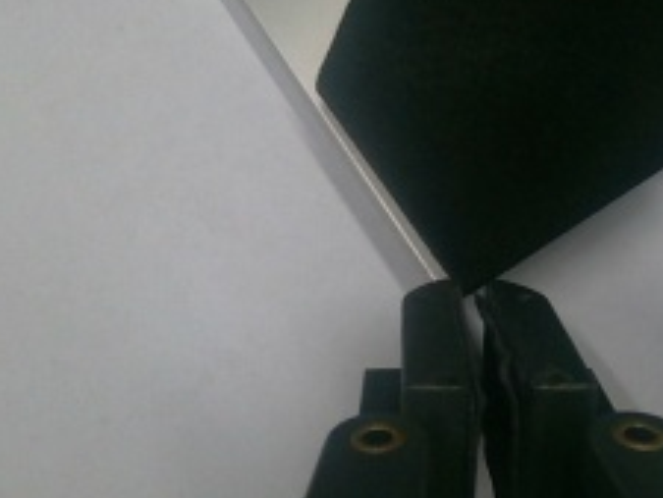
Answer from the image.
In this image, is the point at (x=275, y=470) over 4.4 centimeters away from the camera?

Yep.

How far off is the point at (x=237, y=45) from the point at (x=184, y=240) (centimetres)? Answer in a sentence.

The estimated distance from the point at (x=237, y=45) to the point at (x=184, y=240) is 4.1 centimeters.

Depth reading at the point at (x=263, y=334) (centimetres)? Answer in a sentence.

The z-distance from the camera to the point at (x=263, y=334) is 11.7 centimeters.

Work out how far the point at (x=154, y=319) is from the camera's viewpoint. (in centimetres) Answer in a sentence.

The camera is separated from the point at (x=154, y=319) by 12.1 centimeters.

